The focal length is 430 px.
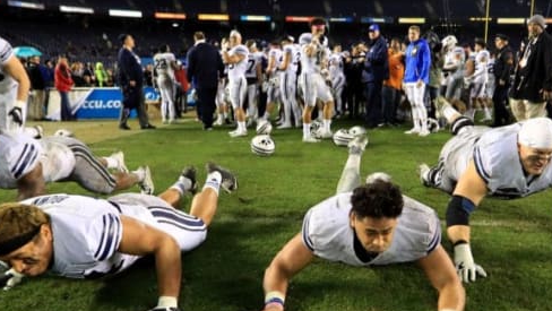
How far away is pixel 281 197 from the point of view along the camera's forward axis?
4812 millimetres

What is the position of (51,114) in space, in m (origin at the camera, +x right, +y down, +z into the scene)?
(-7.41, -1.34, 13.85)

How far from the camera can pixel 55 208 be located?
230 cm

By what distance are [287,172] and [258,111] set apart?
5964mm

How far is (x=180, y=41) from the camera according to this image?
4185 cm

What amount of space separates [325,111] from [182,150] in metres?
2.94

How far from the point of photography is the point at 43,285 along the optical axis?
288cm

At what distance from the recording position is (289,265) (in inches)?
101

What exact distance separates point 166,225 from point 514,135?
7.87 ft

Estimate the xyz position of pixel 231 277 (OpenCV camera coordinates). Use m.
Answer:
(-0.31, 0.84, 2.96)

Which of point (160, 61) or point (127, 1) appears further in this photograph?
point (127, 1)

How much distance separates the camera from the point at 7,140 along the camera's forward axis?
2.97 m

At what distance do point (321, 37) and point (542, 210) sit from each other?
571cm

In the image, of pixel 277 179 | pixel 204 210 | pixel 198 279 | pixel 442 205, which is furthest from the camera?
pixel 277 179

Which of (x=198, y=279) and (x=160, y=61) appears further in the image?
(x=160, y=61)

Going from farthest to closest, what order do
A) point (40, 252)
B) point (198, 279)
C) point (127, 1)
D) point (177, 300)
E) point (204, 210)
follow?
point (127, 1) → point (204, 210) → point (198, 279) → point (177, 300) → point (40, 252)

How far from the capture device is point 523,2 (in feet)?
139

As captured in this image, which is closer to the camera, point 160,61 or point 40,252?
point 40,252

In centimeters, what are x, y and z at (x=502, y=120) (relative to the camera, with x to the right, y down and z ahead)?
(502, -78, 1001)

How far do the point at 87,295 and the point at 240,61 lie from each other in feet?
24.0

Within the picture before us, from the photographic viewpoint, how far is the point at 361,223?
2.18 meters

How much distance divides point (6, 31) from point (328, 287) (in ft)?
127

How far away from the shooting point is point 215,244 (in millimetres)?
3522
